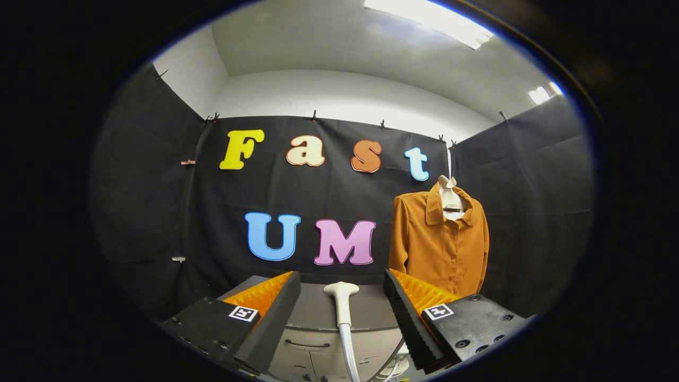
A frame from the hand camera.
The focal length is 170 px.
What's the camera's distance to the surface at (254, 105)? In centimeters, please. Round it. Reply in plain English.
That's 113 centimeters.
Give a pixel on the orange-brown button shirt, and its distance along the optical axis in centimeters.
(439, 241), 49 centimeters
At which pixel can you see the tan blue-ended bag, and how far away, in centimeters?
I don't see any tan blue-ended bag in this image.
